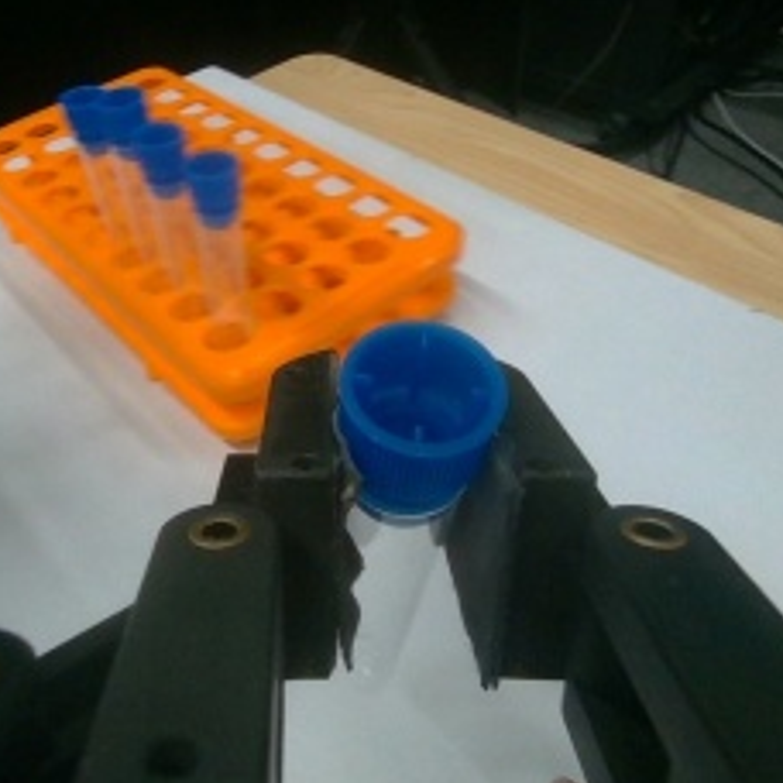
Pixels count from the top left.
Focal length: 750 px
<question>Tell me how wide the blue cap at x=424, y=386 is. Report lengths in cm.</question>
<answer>1.7</answer>
